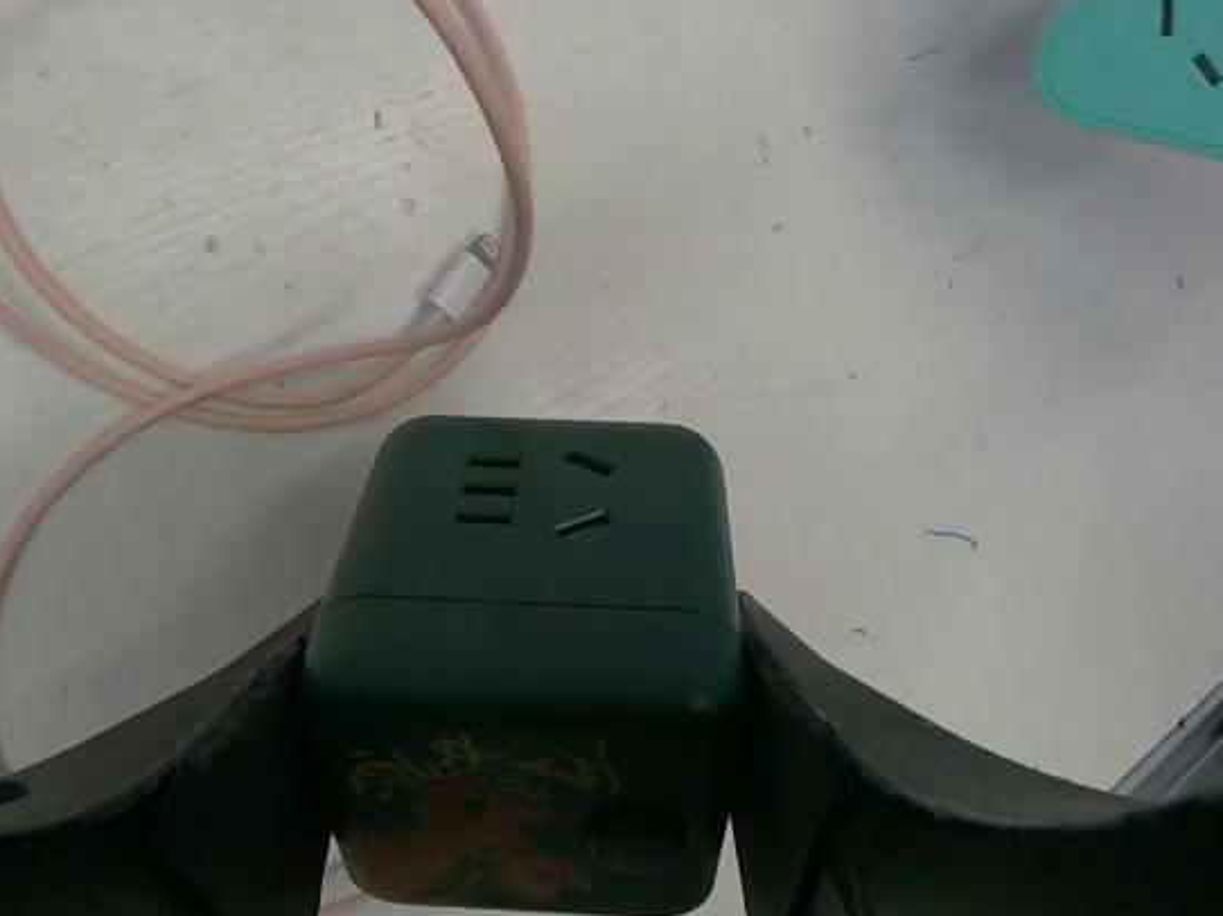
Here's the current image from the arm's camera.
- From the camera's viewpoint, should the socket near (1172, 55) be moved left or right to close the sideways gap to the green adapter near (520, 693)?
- left
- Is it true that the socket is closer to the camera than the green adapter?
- no
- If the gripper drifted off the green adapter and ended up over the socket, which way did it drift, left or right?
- right
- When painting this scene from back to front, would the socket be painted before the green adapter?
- yes
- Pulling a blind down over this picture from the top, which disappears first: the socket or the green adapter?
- the socket
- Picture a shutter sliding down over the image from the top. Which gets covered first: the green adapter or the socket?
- the socket
